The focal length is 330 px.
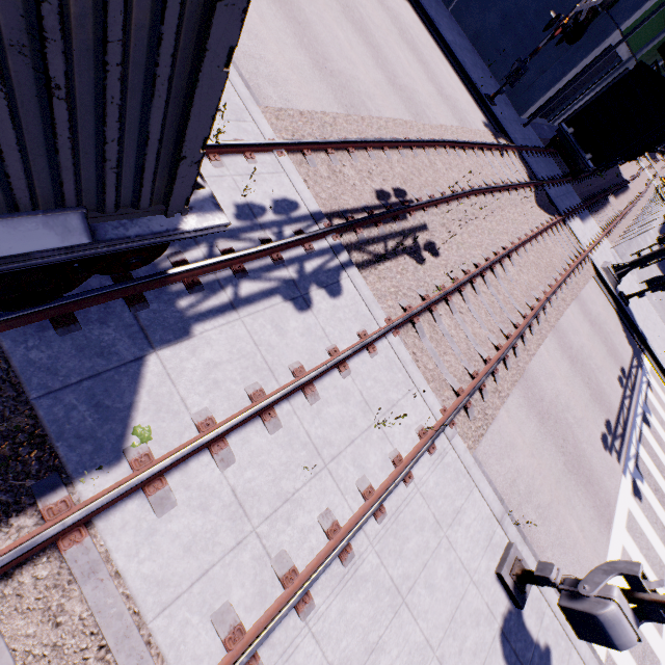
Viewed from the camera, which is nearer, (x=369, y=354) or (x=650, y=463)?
(x=369, y=354)

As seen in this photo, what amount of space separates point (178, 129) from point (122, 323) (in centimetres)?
254

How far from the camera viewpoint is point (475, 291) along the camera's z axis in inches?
363

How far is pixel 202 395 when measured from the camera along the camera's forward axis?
428 cm

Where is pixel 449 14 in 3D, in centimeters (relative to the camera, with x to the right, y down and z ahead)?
(706, -1923, 2008)

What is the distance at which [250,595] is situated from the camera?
375 cm

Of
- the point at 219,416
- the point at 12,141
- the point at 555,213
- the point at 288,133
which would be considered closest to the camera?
the point at 12,141

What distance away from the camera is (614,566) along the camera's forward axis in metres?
4.70

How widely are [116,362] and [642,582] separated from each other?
734 centimetres

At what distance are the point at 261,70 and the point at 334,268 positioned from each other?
224 inches

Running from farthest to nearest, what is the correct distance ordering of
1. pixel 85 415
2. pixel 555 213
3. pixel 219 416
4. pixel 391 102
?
pixel 555 213 > pixel 391 102 > pixel 219 416 > pixel 85 415

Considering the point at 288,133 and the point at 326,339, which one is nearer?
the point at 326,339

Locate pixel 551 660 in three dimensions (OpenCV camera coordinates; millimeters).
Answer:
(3739, 5604, 5684)

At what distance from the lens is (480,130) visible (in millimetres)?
15398

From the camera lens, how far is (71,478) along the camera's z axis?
332cm

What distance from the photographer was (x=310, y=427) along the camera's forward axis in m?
4.92

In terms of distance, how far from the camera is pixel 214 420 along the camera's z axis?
4.20 m

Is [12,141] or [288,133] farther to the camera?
[288,133]

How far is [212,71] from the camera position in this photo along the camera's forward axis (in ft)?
7.23

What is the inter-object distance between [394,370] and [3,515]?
537 centimetres

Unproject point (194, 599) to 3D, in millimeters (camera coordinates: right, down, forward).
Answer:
(-1440, 2788, 3479)

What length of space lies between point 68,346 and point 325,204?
530 cm

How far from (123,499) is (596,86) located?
33.4 metres
